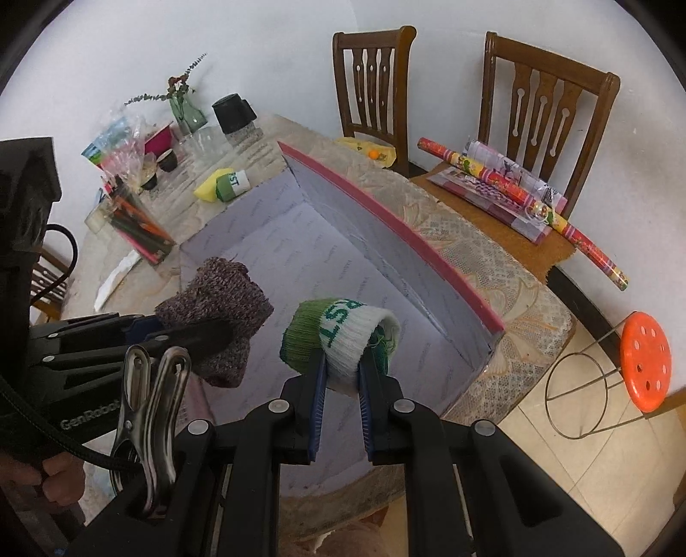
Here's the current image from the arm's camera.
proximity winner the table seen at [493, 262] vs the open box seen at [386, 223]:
The open box
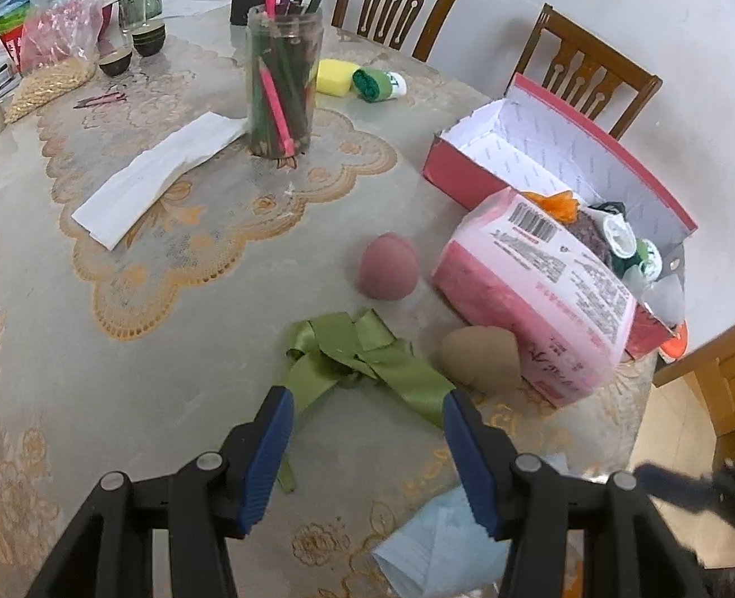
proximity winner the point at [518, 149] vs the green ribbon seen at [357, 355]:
The green ribbon seen at [357, 355]
